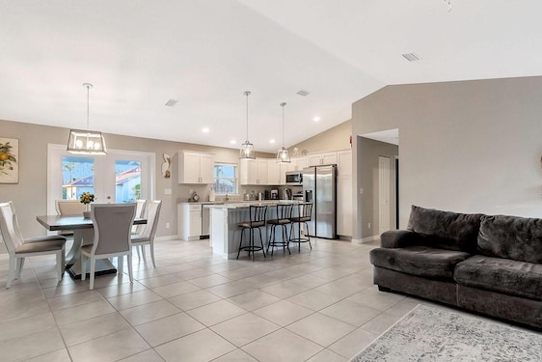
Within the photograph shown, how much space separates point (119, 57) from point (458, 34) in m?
4.16

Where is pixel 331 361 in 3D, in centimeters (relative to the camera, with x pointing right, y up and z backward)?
(41, -123, -196)

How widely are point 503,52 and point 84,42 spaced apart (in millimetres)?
5136

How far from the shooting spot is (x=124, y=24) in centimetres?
336

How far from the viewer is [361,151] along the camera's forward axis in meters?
6.46

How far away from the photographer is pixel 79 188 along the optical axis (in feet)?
20.3

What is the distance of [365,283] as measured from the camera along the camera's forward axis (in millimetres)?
3622

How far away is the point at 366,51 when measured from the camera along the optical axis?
421cm

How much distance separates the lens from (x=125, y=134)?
21.7 feet

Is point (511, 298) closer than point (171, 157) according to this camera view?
Yes

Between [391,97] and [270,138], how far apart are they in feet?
10.8

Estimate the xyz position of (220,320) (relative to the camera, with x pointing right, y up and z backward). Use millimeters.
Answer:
(-451, -1262, -2646)

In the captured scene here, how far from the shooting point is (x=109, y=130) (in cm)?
637

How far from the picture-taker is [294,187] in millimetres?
8629

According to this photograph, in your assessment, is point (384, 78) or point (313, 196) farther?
point (313, 196)

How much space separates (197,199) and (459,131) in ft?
19.0

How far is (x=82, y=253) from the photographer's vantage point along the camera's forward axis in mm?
3880

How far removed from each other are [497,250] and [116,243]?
4.40 metres

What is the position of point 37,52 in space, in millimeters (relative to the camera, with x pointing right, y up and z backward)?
(-2725, 1495, -3653)

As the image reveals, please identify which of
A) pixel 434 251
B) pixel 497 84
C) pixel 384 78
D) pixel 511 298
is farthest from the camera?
pixel 384 78

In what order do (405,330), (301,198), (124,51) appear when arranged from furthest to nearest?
1. (301,198)
2. (124,51)
3. (405,330)

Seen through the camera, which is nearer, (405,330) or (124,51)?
(405,330)

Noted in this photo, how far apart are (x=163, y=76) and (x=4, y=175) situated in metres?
3.38
